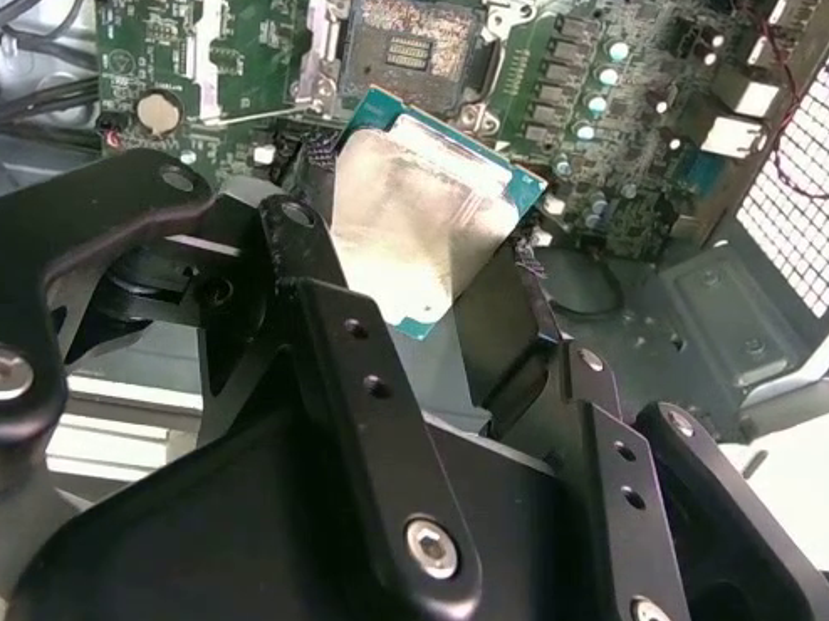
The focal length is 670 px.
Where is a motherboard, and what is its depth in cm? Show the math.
Location: (559, 10)
Endpoints: (101, 60), (779, 60)
Apparent size = 779 - 101 = 678 px
True size ≈ 30.6 cm
Depth = focal length × true size / apparent size = 670 × 30.6 / 678 = 30.2 cm
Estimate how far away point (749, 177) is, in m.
0.304
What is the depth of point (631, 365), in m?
0.302
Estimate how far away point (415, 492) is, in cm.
6.7
